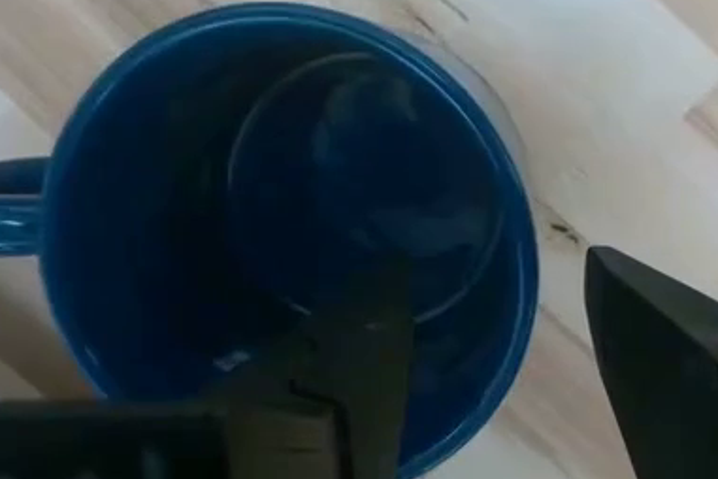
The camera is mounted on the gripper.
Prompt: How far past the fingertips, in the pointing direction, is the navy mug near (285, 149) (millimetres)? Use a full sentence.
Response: For the fingertips to be even with the navy mug near (285, 149), the arm must advance 85mm.

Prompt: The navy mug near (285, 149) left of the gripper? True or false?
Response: True

